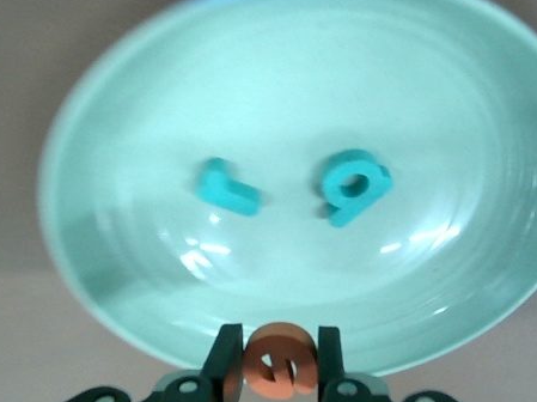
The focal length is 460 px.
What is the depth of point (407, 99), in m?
0.17
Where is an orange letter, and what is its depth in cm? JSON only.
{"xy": [282, 363], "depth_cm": 14.7}
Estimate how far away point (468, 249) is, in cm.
21.0
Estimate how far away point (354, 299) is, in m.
0.23
